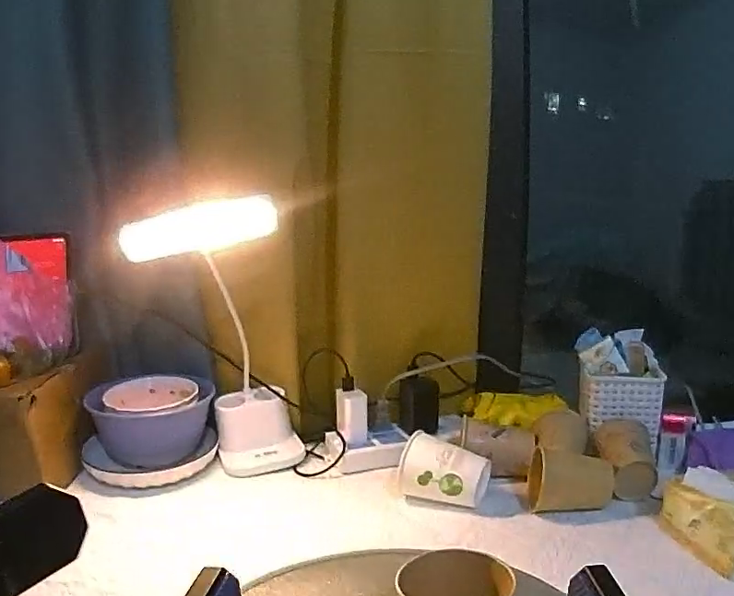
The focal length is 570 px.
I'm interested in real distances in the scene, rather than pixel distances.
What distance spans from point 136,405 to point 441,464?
0.37 metres

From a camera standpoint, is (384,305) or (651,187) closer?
(384,305)

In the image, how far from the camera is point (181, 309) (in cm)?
70.2

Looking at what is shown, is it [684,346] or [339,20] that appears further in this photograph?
[684,346]

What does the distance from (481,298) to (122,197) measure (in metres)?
0.49

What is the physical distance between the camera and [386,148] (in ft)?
2.14

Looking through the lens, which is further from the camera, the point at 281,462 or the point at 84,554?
the point at 281,462

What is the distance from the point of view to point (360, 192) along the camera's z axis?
0.67 metres

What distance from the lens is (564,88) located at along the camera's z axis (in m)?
0.74

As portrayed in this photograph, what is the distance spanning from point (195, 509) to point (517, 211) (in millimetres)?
548

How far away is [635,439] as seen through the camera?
0.56 meters

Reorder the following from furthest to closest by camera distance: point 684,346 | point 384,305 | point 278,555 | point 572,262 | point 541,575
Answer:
1. point 684,346
2. point 572,262
3. point 384,305
4. point 278,555
5. point 541,575

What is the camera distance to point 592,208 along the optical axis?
77.0 cm

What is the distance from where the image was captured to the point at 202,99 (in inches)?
24.11

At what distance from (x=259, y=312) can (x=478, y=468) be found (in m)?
0.32

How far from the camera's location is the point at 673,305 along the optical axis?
823 millimetres

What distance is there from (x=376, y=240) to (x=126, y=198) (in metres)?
0.33

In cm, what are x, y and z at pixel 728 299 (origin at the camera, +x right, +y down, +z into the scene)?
(62.1, -2.7, 84.5)

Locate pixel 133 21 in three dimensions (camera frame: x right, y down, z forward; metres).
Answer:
(-0.285, -0.356, 0.603)

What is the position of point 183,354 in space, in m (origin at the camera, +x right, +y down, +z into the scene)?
(-0.241, 0.066, 0.718)

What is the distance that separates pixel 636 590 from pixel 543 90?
635 millimetres

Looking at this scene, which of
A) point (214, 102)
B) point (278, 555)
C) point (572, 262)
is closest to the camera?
point (278, 555)

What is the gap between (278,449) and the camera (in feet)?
2.21
